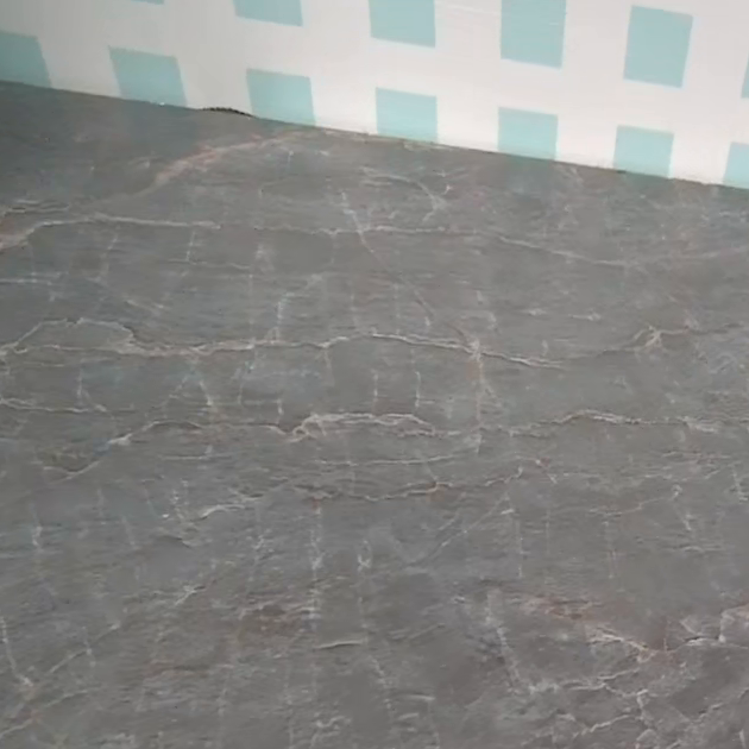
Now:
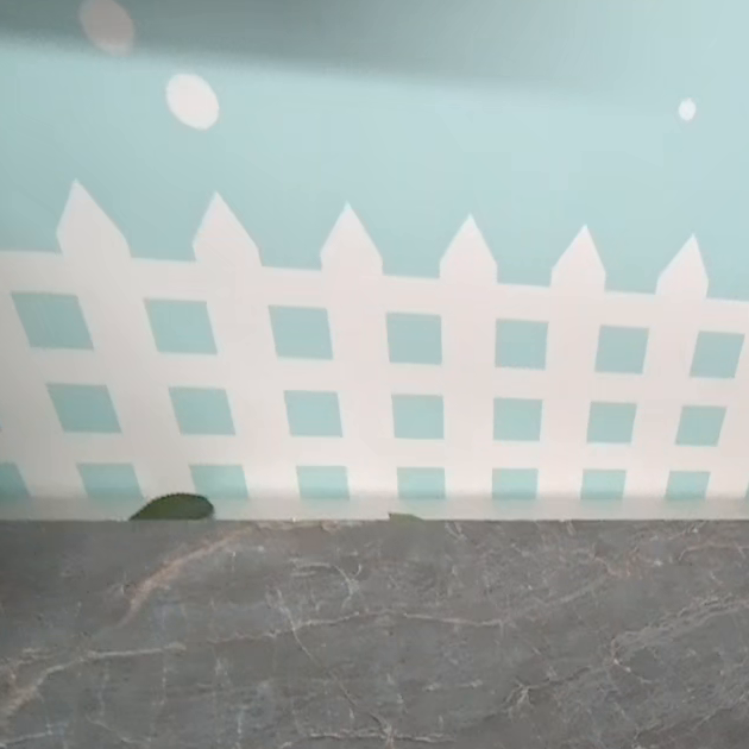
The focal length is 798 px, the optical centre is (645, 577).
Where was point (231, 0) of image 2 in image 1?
out of view
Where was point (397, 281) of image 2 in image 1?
out of view
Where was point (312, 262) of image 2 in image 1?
out of view
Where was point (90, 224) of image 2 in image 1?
out of view
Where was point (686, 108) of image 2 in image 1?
out of view
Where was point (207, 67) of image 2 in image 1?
out of view
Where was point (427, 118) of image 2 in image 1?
out of view
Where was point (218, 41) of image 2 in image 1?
out of view
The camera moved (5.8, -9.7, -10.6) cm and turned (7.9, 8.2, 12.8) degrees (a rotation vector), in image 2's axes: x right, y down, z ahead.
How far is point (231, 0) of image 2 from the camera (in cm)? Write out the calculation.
Same point in image 1: out of view, so can't triangulate
Estimated depth ≈ 34.4 cm
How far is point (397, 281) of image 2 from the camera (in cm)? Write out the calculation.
Same point in image 1: out of view, so can't triangulate
Estimated depth ≈ 43.9 cm
